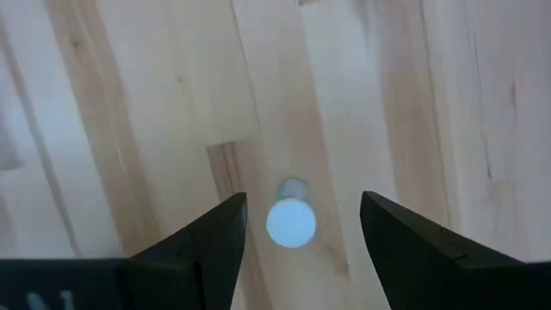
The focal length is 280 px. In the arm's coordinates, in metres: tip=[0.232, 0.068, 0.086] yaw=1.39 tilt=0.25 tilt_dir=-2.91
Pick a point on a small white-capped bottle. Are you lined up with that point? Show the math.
Small white-capped bottle: at (292, 223)
Spot straight below the gripper: (307, 163)
Offset right in the image ≈ -0.008 m
Offset up in the image ≈ -0.024 m
Image right, in the arm's axes = (cos(yaw), sin(yaw)) = (cos(1.39), sin(1.39)) = (0.180, 0.984)
Image up, in the arm's axes = (-sin(yaw), cos(yaw)) = (-0.984, 0.180)
Move = offset right × image right + offset up × image up = -0.008 × (0.180, 0.984) + (-0.024) × (-0.984, 0.180) = (0.022, -0.012) m
Goal = tip + move = (0.232, 0.068) + (0.022, -0.012) = (0.254, 0.056) m
Length of the move = √(0.022² + (-0.012)²) = 0.025 m
Lined up (within 0.02 m)? 0.025 ≥ 0.02, so no
